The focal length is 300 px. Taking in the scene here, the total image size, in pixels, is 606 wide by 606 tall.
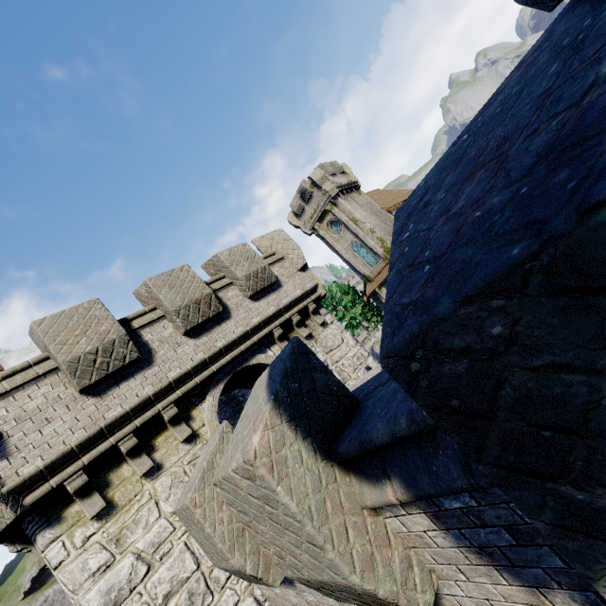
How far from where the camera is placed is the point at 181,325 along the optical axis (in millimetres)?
8078

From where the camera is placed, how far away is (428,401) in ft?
3.70

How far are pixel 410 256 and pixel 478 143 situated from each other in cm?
60

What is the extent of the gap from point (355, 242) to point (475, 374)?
3634 cm

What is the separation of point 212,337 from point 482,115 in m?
8.14

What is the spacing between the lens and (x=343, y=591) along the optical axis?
2.56m

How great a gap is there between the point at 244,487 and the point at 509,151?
9.77 feet

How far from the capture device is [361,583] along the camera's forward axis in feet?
7.22

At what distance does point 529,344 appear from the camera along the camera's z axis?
845 millimetres

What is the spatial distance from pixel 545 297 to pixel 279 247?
11.6 meters

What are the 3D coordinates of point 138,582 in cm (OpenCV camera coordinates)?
(-303, 517, 559)

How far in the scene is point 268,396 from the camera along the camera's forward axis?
2.86 m

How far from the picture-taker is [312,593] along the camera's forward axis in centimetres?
437

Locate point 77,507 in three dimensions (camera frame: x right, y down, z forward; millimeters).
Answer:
(-4329, 3930, 5809)

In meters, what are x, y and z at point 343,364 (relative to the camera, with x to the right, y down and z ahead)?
(1.44, 2.18, 10.84)

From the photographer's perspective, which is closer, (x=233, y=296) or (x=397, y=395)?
(x=397, y=395)

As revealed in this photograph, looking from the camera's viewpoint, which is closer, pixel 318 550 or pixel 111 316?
pixel 318 550

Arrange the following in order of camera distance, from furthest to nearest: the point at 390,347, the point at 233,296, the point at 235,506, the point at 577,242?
the point at 233,296, the point at 235,506, the point at 390,347, the point at 577,242

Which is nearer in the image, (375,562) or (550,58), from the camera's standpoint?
(550,58)

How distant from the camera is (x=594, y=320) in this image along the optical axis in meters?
0.74

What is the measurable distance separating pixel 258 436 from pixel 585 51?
277 centimetres

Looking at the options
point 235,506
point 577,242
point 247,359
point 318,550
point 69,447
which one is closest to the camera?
point 577,242

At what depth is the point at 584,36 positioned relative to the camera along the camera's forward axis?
1.05m
